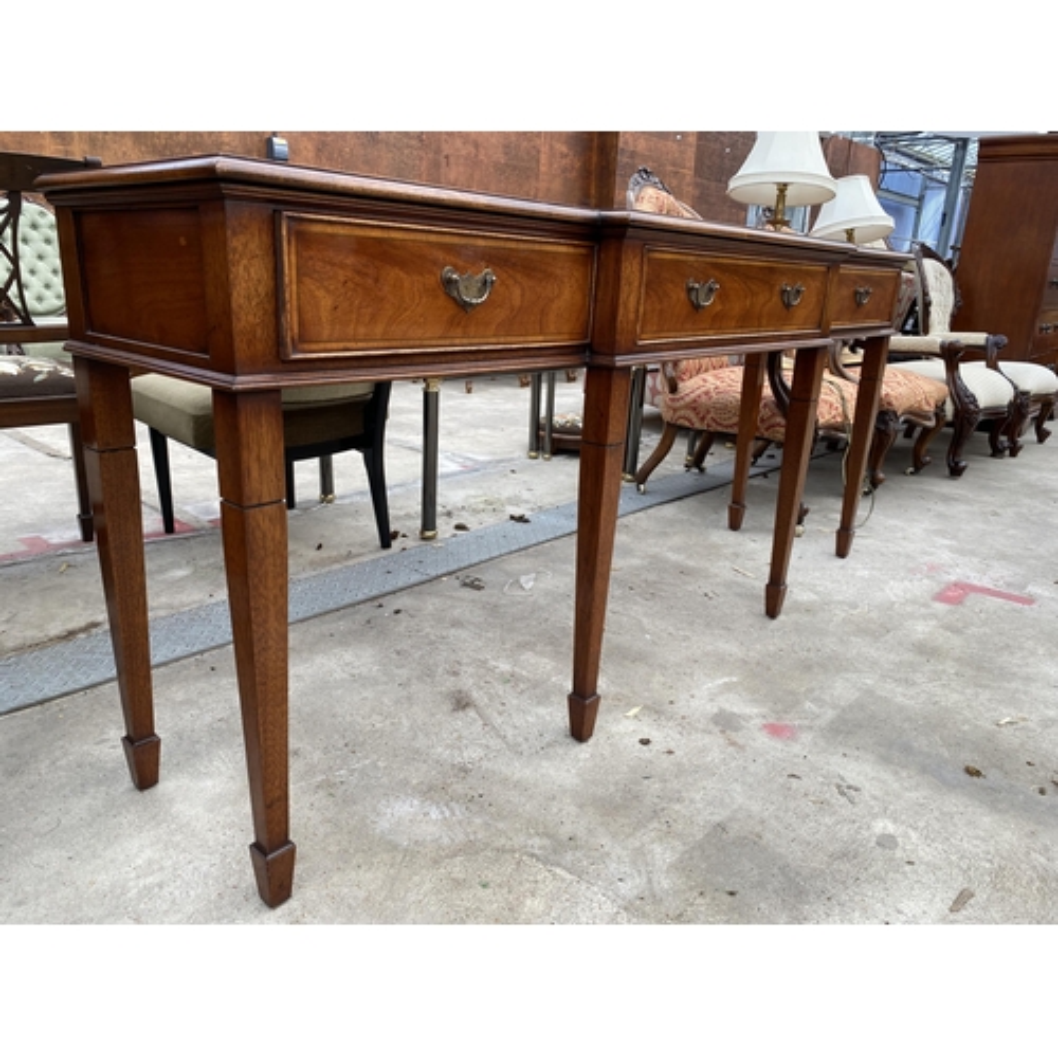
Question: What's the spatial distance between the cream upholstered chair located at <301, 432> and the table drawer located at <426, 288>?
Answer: 0.91 m

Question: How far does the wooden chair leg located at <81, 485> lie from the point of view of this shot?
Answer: 2.36 m

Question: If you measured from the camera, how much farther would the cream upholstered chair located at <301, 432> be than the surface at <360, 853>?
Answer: 0.70 m

